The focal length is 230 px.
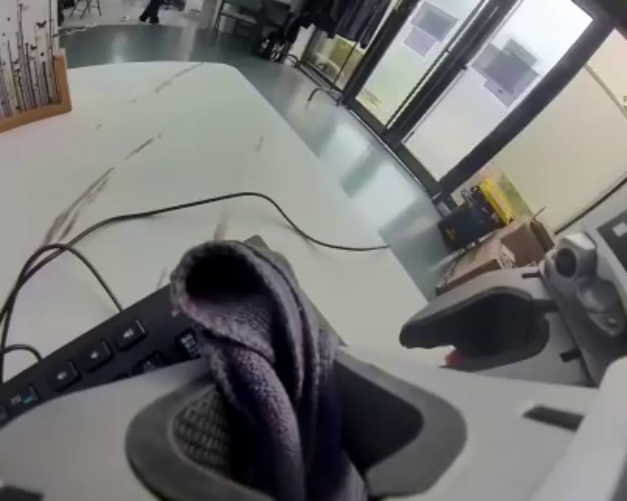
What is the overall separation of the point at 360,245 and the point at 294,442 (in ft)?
0.63

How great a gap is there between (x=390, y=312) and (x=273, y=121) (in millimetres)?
270

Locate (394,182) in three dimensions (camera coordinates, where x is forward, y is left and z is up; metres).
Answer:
(2.089, -0.768, 0.630)

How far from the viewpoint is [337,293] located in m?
0.19

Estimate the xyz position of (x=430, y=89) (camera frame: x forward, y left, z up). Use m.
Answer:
(1.899, -1.186, 1.560)

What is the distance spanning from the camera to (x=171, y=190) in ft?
0.54

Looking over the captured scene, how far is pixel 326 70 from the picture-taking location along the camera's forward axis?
2.60 m

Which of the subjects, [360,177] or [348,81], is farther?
[348,81]

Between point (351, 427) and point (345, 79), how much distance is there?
324.9cm

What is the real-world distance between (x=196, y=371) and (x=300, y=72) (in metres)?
3.51

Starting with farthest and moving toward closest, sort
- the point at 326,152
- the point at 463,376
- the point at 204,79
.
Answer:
1. the point at 326,152
2. the point at 204,79
3. the point at 463,376

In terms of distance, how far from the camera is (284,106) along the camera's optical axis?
75.77 inches

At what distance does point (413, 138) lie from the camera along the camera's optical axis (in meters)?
2.25

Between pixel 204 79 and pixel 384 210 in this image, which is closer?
pixel 204 79

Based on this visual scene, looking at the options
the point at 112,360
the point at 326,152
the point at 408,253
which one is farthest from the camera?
the point at 326,152

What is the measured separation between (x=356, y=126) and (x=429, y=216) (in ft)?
4.12

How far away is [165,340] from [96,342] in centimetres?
3.4

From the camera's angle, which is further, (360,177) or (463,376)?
(360,177)

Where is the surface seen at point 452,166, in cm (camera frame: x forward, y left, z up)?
(210.6, -140.7, 82.0)

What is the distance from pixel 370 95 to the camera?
2365 millimetres

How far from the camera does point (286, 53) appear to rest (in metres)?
2.42

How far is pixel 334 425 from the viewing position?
8.2cm

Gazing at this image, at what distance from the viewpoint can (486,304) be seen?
153 millimetres
